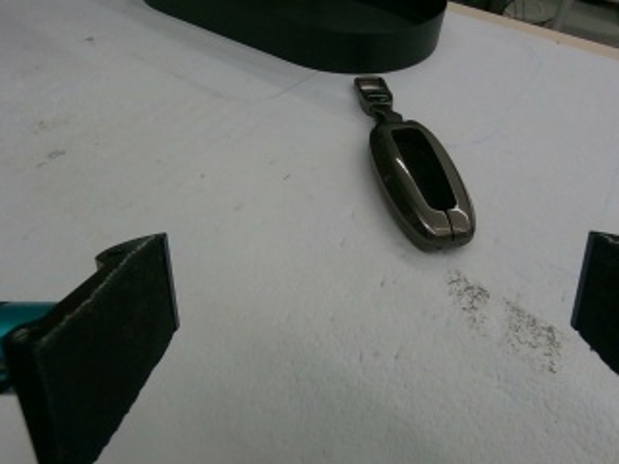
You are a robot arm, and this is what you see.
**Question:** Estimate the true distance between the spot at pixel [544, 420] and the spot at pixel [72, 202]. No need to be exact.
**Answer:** They're about 221 millimetres apart.

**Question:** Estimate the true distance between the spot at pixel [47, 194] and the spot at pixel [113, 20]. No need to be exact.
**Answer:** They're about 213 millimetres apart.

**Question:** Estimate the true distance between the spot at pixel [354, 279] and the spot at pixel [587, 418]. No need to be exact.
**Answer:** They're about 96 millimetres apart.

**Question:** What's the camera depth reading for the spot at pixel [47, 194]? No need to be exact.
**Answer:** Roughly 211 millimetres from the viewpoint.

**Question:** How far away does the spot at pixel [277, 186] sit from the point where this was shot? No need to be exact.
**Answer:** Estimated at 217 millimetres.

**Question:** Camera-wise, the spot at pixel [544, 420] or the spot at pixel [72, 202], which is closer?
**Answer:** The spot at pixel [544, 420] is in front.

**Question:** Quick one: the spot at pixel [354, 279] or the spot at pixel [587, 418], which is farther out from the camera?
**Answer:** The more distant is the spot at pixel [354, 279].

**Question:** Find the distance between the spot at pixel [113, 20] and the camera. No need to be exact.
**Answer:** 352 millimetres, roughly.

